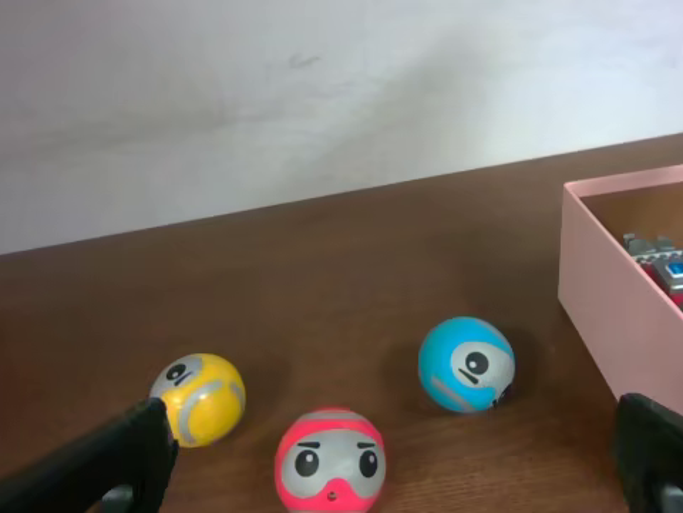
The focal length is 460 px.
Which way should the blue ball @ [467, 361] slide to reach the farther side edge of the photo, right or left?
Answer: Left
With sorted(objs, key=lambda o: o.x), would the yellow ball @ [198, 385] appear after or before a detection at the image's centre column?
Answer: Before
